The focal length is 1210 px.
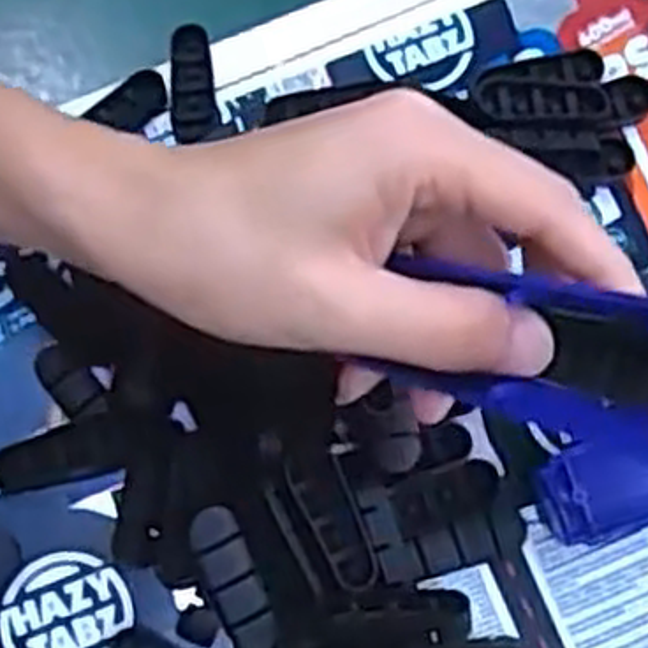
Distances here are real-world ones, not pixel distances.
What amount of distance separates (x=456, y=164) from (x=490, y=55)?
16.0 cm

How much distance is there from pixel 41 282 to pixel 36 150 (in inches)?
4.05

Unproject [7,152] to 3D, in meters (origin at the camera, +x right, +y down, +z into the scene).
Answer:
(-0.086, -0.047, 0.323)

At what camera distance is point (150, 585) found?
41.0 centimetres

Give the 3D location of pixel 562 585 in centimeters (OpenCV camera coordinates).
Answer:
(8.1, 8.8, 42.4)

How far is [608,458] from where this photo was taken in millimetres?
416

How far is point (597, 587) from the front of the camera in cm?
42.5

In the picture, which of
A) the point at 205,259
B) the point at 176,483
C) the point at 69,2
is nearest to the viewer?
the point at 205,259

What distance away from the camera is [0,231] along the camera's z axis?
0.351 metres

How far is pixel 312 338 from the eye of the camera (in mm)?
314

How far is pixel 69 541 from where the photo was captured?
40.8 cm

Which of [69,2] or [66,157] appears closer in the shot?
[66,157]

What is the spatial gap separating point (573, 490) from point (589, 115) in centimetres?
13.0

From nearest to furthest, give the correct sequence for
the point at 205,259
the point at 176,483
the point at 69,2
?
the point at 205,259 → the point at 176,483 → the point at 69,2

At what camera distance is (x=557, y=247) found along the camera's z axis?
31.2 centimetres

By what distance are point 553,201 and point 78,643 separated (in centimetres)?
21.6

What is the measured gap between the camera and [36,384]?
0.414 meters

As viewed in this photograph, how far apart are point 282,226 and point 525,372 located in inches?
2.98

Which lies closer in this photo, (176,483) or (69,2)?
(176,483)

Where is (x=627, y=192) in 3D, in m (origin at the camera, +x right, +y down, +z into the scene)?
(0.109, -0.048, 0.444)

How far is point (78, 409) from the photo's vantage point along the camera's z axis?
40.6 cm

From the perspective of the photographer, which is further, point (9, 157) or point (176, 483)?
point (176, 483)

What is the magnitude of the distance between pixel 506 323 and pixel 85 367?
0.164 m
